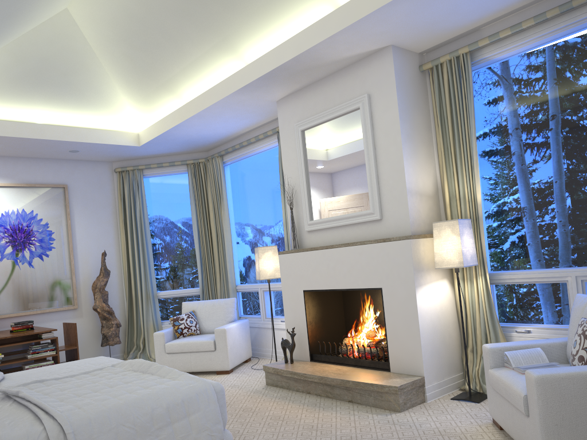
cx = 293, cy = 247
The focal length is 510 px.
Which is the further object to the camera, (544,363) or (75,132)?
(75,132)

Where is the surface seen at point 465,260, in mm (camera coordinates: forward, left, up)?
(3322, -1124, -86)

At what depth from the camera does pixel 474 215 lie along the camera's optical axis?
3533 millimetres

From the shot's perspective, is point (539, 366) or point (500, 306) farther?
point (500, 306)

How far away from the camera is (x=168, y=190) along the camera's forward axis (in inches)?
253

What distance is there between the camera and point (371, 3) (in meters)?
3.10

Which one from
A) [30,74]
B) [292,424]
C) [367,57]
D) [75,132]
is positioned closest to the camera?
[292,424]

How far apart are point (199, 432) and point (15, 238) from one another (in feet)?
14.5

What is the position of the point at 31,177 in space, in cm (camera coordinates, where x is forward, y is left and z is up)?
(577, 297, 80)

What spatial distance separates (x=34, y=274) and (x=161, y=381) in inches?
160

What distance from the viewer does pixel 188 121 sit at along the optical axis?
497cm

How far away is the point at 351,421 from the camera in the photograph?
3.18 metres

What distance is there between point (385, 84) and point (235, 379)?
113 inches

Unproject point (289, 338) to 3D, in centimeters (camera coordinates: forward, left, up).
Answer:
(452, 4, -81)

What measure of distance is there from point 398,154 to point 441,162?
35 centimetres

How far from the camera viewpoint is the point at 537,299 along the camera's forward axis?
3.33 m

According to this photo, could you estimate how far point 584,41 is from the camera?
3.08 m

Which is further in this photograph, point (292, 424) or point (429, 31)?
point (429, 31)

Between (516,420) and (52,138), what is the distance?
4.84 m

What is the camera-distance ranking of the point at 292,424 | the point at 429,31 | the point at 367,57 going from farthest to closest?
the point at 367,57 → the point at 429,31 → the point at 292,424

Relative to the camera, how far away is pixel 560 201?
3.24 metres

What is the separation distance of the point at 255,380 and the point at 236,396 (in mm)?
513

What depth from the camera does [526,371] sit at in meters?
2.25
